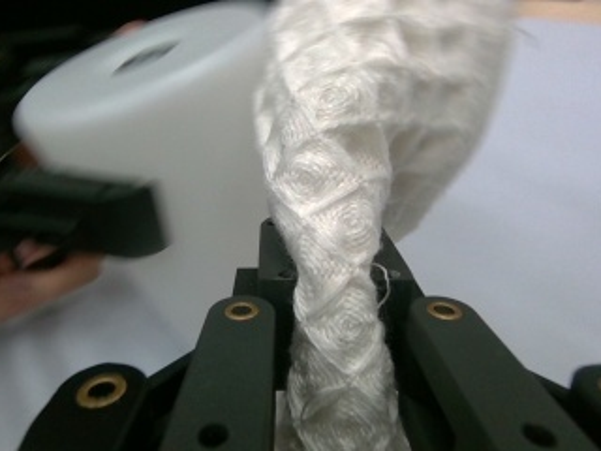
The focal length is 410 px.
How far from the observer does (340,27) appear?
83mm

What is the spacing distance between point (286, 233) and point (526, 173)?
23.8 cm

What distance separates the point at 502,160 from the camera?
277 millimetres

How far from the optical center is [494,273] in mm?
216

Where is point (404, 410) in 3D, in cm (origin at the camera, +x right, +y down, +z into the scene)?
(1.9, 3.3, 7.3)

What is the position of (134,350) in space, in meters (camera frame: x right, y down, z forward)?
(-0.094, 0.070, 0.226)

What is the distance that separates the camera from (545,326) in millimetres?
189

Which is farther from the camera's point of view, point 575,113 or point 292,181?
point 575,113

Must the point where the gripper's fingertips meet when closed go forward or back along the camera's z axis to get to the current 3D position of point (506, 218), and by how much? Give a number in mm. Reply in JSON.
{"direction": "forward", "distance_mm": 128}

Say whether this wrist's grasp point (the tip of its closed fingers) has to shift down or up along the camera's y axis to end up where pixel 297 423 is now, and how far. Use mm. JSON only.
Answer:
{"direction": "down", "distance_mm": 29}

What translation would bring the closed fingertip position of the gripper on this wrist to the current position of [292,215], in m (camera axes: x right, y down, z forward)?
(-0.006, -0.008, -0.035)

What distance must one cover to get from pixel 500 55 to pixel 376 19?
0.094 feet

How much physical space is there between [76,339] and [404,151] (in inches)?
9.13

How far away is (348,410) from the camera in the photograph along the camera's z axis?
71 mm

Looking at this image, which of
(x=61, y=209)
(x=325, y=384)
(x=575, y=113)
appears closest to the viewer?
(x=325, y=384)

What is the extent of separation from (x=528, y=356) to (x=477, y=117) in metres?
0.135

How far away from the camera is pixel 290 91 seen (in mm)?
82

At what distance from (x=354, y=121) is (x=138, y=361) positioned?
0.199 meters

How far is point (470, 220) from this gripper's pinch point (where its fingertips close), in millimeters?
162

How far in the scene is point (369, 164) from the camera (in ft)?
0.262

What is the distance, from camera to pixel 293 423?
2.92 inches

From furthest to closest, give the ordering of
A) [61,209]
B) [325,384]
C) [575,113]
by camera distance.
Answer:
[575,113] > [61,209] > [325,384]

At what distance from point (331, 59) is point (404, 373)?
0.202 feet

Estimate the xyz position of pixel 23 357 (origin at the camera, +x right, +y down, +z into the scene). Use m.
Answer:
(-0.167, 0.080, 0.238)

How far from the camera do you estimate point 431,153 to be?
94 mm

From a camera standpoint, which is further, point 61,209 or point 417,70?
point 61,209

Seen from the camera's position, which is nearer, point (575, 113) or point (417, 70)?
point (417, 70)
